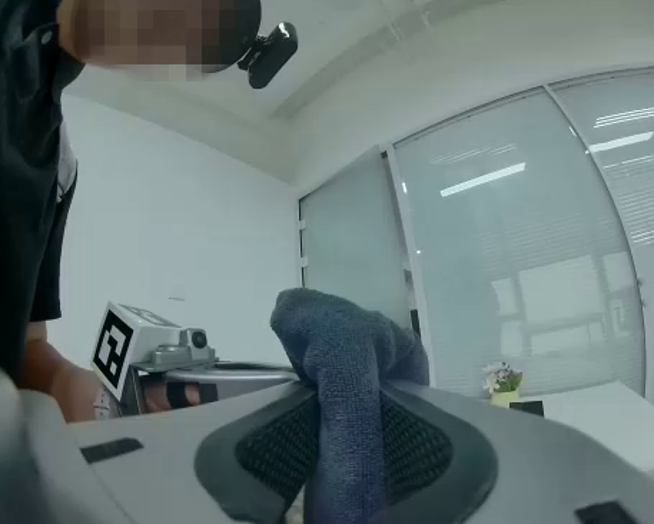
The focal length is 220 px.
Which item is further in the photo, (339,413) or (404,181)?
(404,181)

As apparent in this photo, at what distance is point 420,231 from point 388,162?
0.549 metres

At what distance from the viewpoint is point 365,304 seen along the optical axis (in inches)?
49.06

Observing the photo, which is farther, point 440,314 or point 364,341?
point 440,314

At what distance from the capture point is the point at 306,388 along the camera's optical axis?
0.089m

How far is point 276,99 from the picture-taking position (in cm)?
194.0

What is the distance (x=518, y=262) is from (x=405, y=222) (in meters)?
0.644

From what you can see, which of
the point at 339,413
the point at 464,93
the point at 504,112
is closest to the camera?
the point at 339,413

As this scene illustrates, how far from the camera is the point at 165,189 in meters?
1.175

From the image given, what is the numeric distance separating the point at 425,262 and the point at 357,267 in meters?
0.417

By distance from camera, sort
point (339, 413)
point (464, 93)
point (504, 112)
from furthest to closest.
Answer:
point (464, 93), point (504, 112), point (339, 413)

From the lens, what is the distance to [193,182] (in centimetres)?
132.3

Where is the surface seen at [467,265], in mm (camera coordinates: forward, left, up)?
(966, -707, -14)

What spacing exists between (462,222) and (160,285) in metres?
1.667

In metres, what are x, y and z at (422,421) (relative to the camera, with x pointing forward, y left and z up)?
(0.056, -0.030, -0.052)

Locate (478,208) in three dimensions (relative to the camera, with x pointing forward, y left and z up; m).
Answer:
(0.955, -0.780, 0.286)

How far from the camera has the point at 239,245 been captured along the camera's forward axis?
146.0cm

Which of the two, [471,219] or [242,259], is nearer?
[471,219]

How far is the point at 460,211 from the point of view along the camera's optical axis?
1.024m

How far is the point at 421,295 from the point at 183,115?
2207 mm

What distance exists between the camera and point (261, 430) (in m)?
0.057

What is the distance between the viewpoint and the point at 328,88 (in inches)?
77.78

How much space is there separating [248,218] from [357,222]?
2.626 feet
